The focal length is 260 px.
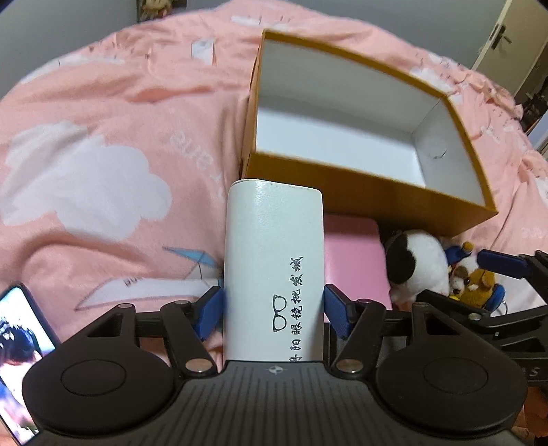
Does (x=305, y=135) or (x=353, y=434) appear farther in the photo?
(x=305, y=135)

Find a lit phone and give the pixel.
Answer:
(19,350)

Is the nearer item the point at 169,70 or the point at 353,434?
the point at 353,434

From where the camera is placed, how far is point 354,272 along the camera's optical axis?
8.42 inches

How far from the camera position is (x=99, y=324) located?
0.234 feet

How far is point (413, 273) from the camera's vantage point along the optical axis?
0.208 meters

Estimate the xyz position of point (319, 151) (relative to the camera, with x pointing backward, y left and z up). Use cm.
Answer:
(-34.5, -6.3, 10.0)

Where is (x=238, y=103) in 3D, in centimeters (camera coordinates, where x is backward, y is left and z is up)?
(-33.2, 5.0, 16.7)

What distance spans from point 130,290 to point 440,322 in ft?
0.531

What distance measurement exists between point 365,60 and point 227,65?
8.93 inches

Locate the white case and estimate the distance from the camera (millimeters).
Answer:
(274, 260), 140 millimeters

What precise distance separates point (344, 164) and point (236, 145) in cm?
15.3

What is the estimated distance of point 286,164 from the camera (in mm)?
192

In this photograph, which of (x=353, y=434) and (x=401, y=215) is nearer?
(x=353, y=434)

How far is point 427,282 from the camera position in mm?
208

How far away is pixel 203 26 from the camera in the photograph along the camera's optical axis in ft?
1.444

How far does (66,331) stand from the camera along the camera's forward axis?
103 mm

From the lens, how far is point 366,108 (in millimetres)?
374

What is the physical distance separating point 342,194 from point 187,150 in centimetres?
15.3
